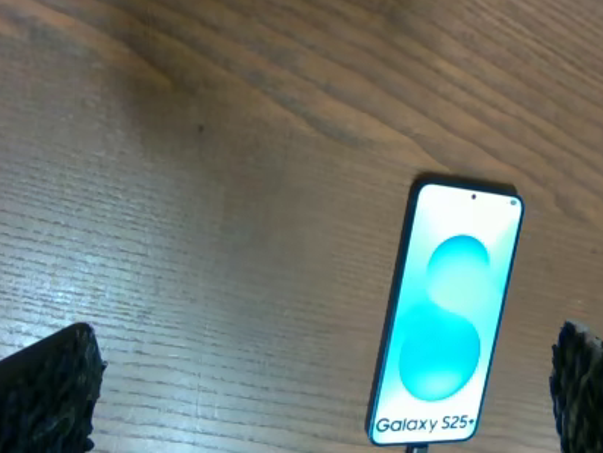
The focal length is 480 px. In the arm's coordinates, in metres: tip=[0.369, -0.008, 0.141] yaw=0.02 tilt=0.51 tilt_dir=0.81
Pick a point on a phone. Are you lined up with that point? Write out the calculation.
Phone: at (464, 216)
Going straight down, the gripper lands at: (222, 228)
Error right in the picture ≈ 0.134 m
Error up in the picture ≈ 0.001 m
Picture right, in the arm's axes = (cos(yaw), sin(yaw)) = (cos(0.02), sin(0.02)) = (1.000, 0.020)
Picture up, in the arm's axes = (-sin(yaw), cos(yaw)) = (-0.020, 1.000)
Move = error right · picture right + error up · picture up = 0.134 · (1.000, 0.020) + 0.001 · (-0.020, 1.000) = (0.134, 0.004) m
Goal = tip + move = (0.369, -0.008) + (0.134, 0.004) = (0.503, -0.004) m
Distance to move = √(0.134² + 0.004²) = 0.134 m
Lined up (within 0.02 m)? 0.134 ≥ 0.02, so no
